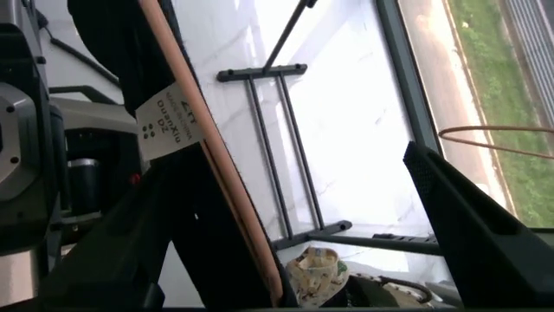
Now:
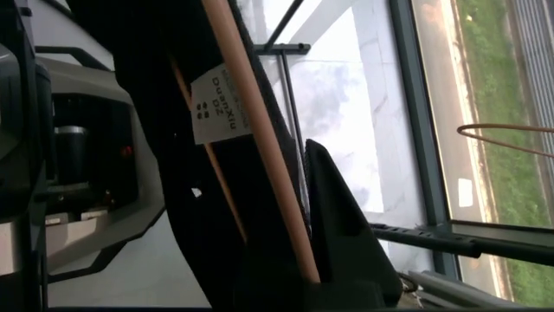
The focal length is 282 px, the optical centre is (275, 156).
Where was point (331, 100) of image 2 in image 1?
[331, 116]
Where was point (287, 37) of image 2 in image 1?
[285, 59]
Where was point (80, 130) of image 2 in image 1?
[92, 162]
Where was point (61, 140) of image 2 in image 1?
[74, 173]
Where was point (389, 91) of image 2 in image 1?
[388, 102]
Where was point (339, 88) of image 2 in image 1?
[338, 104]
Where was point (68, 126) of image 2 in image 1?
[81, 159]
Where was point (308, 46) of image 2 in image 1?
[305, 66]
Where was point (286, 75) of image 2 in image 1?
[285, 96]
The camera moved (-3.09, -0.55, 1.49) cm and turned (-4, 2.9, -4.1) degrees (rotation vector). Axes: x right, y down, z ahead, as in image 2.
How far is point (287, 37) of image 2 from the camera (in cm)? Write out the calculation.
Same point in image 1: (285, 59)
Lens distortion: small
With the camera's turn undone = (285, 59) rotated by (4, -2.9, 4.1) degrees = (279, 37)
Shift in x = 279 - 287 = -8 px, too small to triangulate
Depth: about 86.1 cm
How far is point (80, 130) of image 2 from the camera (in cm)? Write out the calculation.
Same point in image 1: (92, 162)
Lens distortion: small
With the camera's turn undone = (92, 162) rotated by (4, -2.9, 4.1) degrees = (71, 128)
Shift in x = 71 - 80 = -9 px, too small to triangulate
Depth: about 63.5 cm
